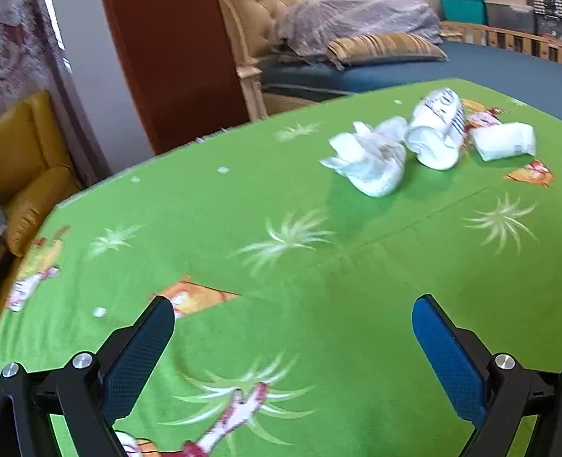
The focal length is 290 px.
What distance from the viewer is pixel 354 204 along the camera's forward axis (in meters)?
0.227

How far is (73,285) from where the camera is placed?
9.11 inches

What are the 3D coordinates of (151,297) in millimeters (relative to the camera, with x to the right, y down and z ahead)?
(-96, 52, 200)

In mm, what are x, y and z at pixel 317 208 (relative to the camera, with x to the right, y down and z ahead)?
(29, -16, 234)

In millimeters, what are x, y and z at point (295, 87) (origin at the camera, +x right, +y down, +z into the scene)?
(75, -780, 1496)

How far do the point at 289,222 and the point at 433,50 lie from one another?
4.523 ft

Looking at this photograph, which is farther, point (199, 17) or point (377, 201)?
point (199, 17)

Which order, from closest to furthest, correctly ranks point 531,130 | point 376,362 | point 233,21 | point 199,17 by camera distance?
point 376,362 → point 531,130 → point 199,17 → point 233,21

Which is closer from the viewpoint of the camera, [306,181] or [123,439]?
[123,439]

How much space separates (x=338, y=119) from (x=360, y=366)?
31.8cm

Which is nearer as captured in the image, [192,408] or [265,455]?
[265,455]

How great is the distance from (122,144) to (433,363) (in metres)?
1.506

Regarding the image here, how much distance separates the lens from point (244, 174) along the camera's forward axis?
305mm

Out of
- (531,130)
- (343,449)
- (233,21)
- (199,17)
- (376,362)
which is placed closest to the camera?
(343,449)

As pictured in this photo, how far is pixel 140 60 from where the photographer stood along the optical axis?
52.8cm

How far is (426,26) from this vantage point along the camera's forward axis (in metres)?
1.536

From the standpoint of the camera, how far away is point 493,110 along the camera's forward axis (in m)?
0.313

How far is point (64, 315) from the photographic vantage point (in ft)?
0.666

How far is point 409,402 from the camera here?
4.34 inches

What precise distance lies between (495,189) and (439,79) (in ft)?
3.049

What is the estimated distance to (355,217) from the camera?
0.216 metres

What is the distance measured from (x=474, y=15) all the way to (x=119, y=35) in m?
3.426

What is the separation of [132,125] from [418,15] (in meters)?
1.920
